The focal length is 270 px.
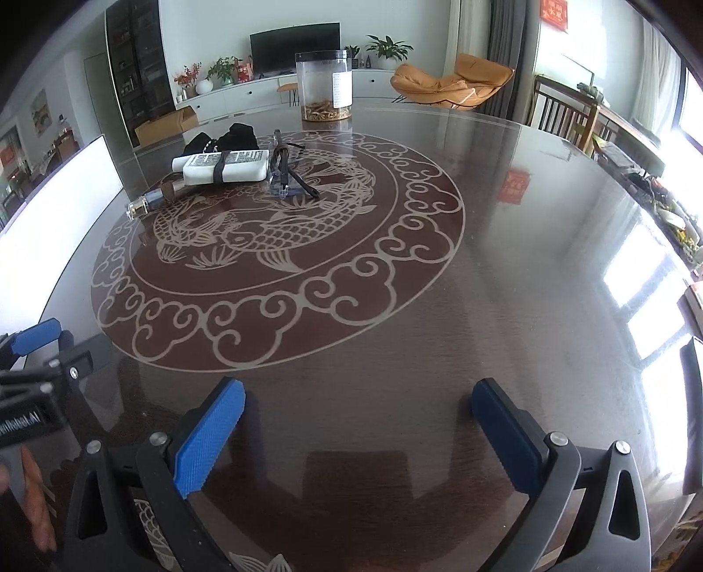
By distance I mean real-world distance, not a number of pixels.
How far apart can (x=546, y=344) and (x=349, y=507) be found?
13.3cm

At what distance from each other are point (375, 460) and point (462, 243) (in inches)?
5.77

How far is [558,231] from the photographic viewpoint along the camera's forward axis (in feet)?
0.628

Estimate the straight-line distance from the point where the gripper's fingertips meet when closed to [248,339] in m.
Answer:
0.059

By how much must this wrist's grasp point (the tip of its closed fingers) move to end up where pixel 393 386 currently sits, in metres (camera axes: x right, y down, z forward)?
(0.016, 0.002, -0.011)

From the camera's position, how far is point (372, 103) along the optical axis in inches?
16.97

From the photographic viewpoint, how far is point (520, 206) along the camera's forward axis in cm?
21.0

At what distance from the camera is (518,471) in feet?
0.200

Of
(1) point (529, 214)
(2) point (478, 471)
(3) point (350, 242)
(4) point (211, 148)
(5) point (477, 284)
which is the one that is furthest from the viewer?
(4) point (211, 148)

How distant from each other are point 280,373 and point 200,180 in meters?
0.204

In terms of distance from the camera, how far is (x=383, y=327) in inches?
5.37

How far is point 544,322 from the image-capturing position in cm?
13.6

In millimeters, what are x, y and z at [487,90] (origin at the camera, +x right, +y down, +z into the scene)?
(980, -1563, 1369)

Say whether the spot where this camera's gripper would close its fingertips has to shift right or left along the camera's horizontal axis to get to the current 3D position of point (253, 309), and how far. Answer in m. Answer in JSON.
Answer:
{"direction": "left", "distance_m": 0.058}

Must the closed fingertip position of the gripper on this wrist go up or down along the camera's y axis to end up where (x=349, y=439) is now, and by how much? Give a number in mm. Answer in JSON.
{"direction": "down", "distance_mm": 21}

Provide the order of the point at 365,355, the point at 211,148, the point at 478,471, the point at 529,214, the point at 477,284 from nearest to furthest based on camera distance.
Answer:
the point at 478,471, the point at 365,355, the point at 477,284, the point at 529,214, the point at 211,148

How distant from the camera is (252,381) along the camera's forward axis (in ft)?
0.389

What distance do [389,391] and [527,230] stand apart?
178mm

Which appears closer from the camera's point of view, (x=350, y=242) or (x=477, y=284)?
(x=477, y=284)

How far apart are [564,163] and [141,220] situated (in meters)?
0.612

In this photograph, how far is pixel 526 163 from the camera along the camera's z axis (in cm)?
28.3

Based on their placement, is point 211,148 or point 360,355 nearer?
point 360,355

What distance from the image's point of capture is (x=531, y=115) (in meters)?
1.482

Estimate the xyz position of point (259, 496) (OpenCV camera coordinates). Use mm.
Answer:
(-40, 82, 87)

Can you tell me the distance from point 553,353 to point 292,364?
0.471 ft

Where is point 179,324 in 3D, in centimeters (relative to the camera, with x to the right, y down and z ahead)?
(-10.5, 1.4, 13.7)

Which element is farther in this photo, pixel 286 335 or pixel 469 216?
pixel 469 216
